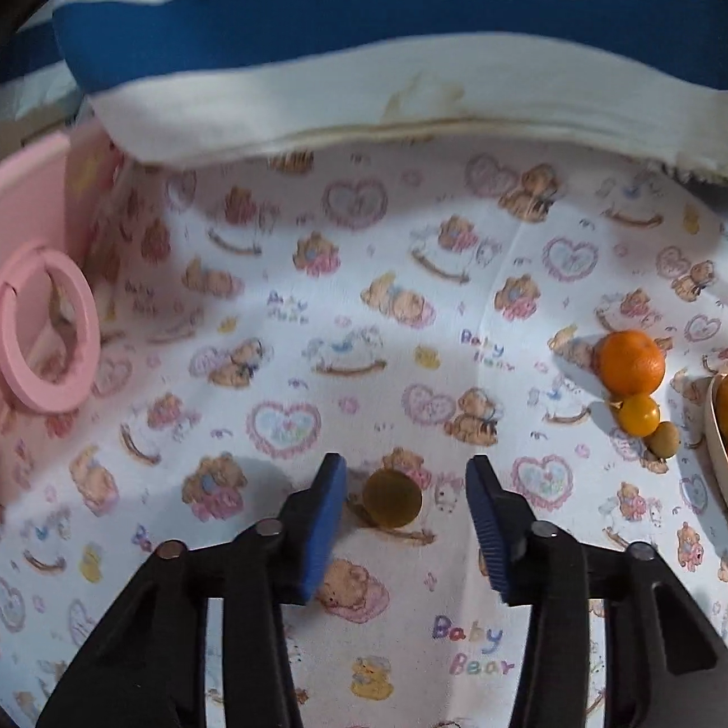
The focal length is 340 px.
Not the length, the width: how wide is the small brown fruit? 2.4 cm
